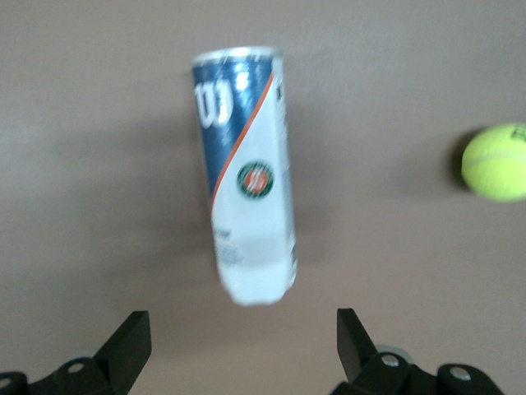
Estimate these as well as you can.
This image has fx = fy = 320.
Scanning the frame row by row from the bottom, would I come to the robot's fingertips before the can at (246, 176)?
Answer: yes
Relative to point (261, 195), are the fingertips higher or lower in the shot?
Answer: lower
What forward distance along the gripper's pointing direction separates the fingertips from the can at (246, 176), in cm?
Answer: 10.0 cm
